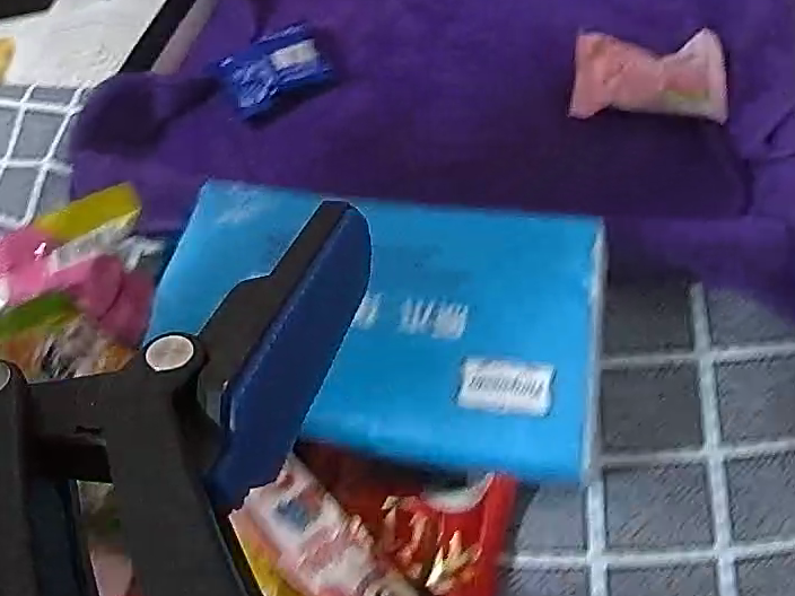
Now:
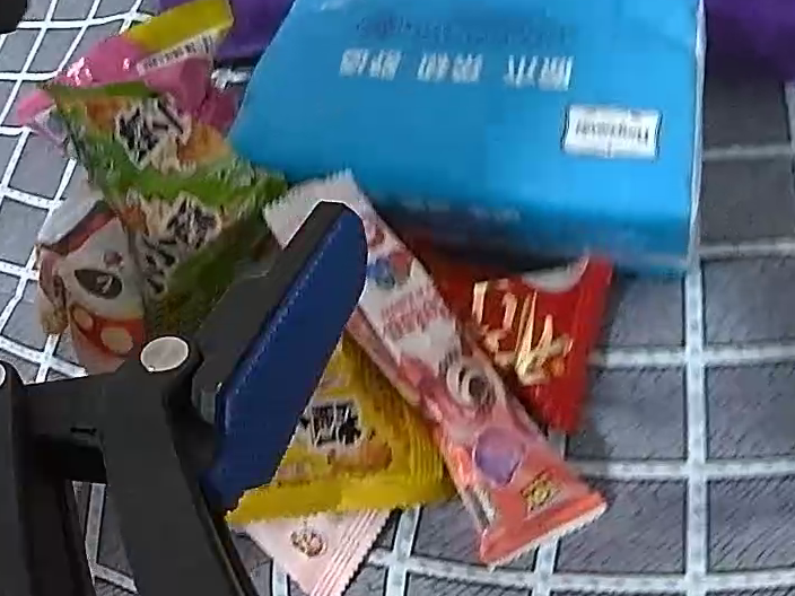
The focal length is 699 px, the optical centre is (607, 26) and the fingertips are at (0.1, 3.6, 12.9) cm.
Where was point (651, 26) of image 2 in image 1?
[546, 270]
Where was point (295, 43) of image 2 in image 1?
[198, 254]
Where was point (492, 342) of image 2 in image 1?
[405, 554]
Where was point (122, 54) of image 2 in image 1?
[34, 243]
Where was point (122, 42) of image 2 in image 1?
[33, 231]
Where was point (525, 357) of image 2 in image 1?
[436, 568]
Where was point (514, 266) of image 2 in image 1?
[422, 482]
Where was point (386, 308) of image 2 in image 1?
[303, 543]
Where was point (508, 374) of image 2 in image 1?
[421, 586]
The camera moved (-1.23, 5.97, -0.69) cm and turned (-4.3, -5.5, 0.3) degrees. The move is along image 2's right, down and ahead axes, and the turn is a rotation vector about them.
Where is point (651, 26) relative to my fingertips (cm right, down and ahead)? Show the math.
Match in image 1: (546, 270)
Lens distortion: small
With the camera's turn undone = (546, 270) rotated by (4.3, 5.5, -0.3) degrees = (615, 212)
Shift in y = 212 − 26 = 186 px
Pixels from centre = 212 − 26 = 186 px
Depth = (focal length × move down − pixels from centre × move ahead) / shift = (699 × 5.97 − 186 × (-0.69)) / 186 = (4173.03 − (-128.34)) / 186 = 4301.37 / 186 = 23.1 cm
Right of the camera = (x − centre x) × depth / focal length = (651 − 607) × 23.1 / 699 = 1.5 cm
Down from the camera = (y − centre y) × depth / focal length = (26 − 26) × 23.1 / 699 = 0.0 cm
From the fingertips = (right, down, depth) − fingertips = (1.5, 0.0, 23.1) − (0.1, 3.6, 12.9) = (1.4, -3.6, 10.2) cm
If I closed now, would that point be between the fingertips? no
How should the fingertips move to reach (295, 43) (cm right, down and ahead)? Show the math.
Match in image 1: (198, 254)
Lens distortion: too large to triangulate
Depth by eye ≈ 22.9 cm
Right of the camera ≈ -11.0 cm
Down from the camera ≈ 0.6 cm
From the fingertips = (right, down, depth) − fingertips = (-11.0, 0.6, 22.9) − (0.1, 3.6, 12.9) = (-11.1, -3.0, 10.0) cm
If I closed now, would that point be between the fingertips? no
